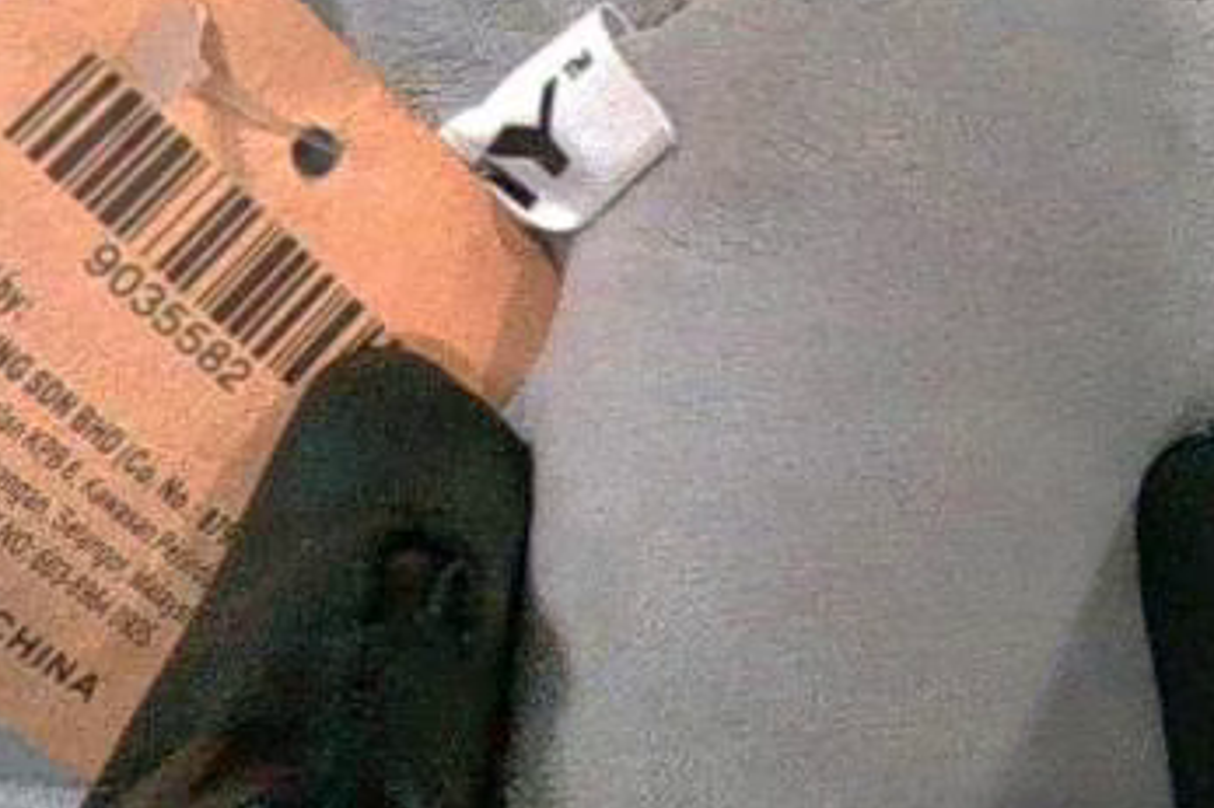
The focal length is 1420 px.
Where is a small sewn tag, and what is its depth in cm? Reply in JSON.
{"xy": [568, 131], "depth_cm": 9.7}
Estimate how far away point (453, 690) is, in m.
0.075
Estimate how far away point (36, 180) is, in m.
0.089
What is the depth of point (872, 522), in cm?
8.9
